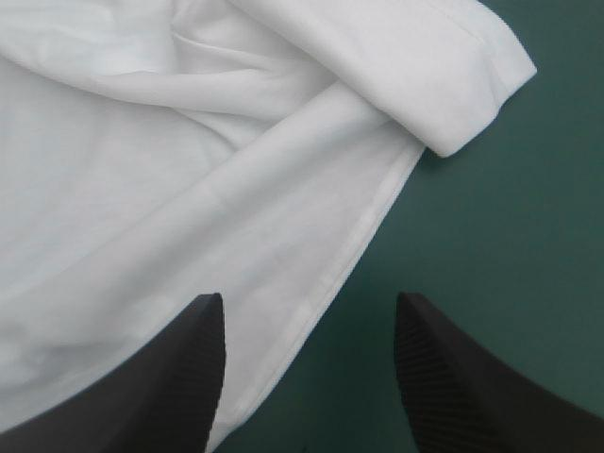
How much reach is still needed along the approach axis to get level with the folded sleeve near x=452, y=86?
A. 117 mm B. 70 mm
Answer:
A.
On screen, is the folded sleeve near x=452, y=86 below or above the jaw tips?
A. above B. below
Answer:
A.
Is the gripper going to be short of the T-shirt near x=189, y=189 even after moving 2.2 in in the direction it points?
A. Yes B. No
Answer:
A.
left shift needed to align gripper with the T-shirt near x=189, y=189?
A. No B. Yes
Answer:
B.
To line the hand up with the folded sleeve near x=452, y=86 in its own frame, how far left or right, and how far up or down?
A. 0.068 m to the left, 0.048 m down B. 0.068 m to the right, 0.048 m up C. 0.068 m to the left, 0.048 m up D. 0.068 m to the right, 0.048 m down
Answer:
B.
